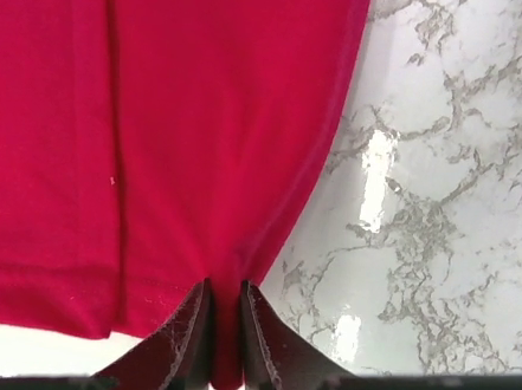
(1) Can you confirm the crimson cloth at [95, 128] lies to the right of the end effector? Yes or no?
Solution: no
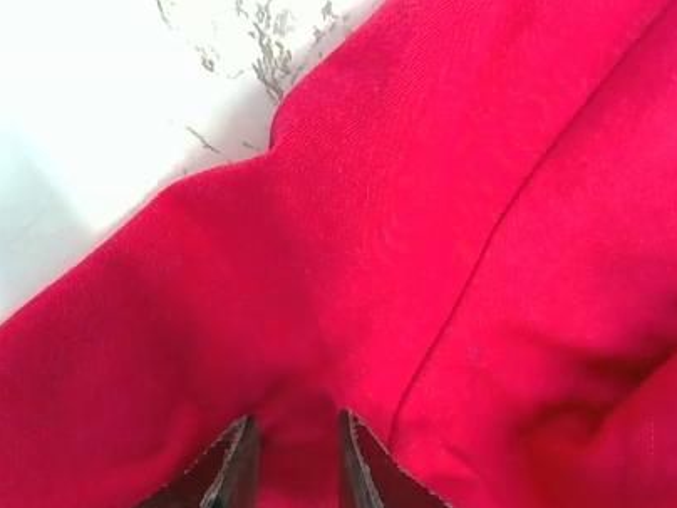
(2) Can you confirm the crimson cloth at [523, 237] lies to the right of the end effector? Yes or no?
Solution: yes
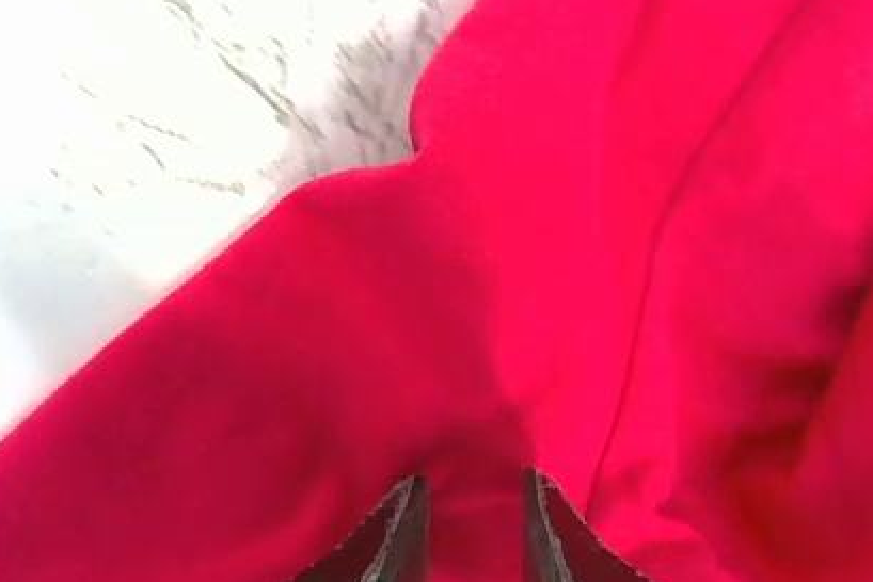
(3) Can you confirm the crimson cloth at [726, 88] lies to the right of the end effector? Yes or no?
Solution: yes
